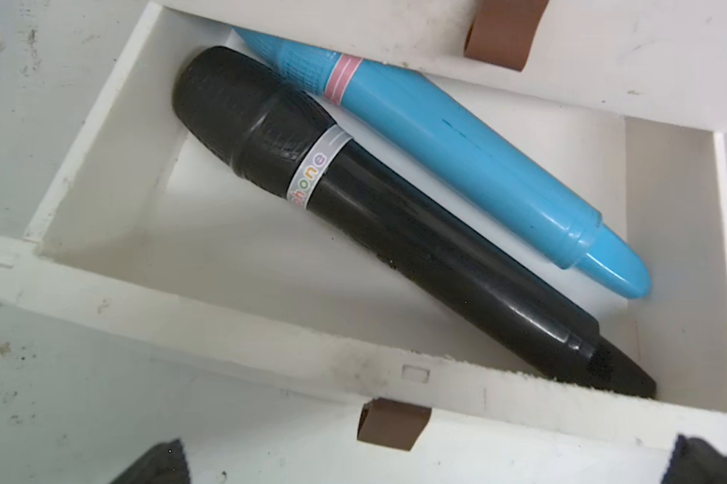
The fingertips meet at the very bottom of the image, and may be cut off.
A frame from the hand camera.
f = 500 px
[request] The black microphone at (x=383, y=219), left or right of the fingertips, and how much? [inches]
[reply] Left by 0.8 inches
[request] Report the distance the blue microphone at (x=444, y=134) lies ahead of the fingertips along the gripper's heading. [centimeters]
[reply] 14.7 centimeters
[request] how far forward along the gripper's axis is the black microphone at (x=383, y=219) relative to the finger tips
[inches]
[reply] 4.5 inches
